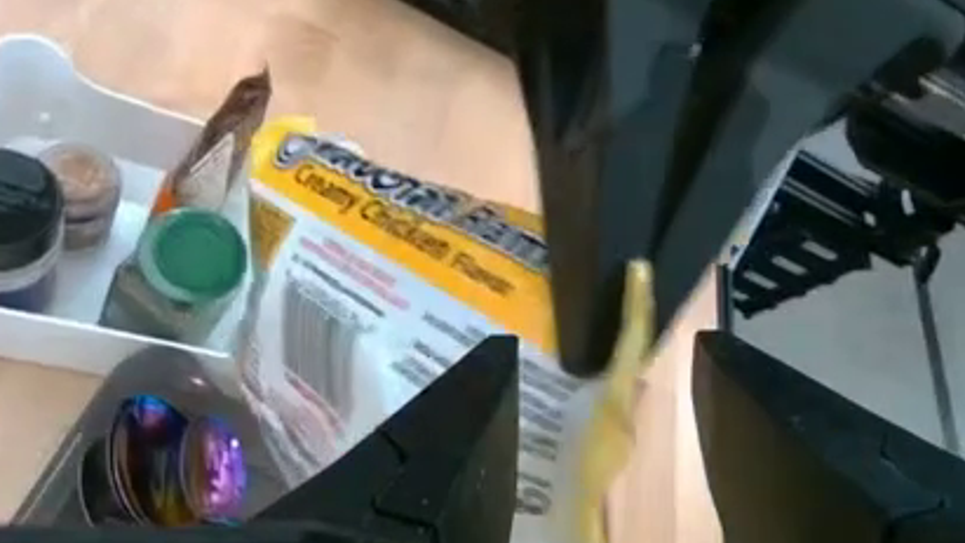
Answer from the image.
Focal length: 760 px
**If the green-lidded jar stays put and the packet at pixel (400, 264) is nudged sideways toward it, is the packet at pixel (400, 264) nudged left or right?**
left

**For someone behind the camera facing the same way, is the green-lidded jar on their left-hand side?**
yes

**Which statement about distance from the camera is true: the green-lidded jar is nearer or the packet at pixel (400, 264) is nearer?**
the packet is nearer

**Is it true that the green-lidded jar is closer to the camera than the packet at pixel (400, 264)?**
no

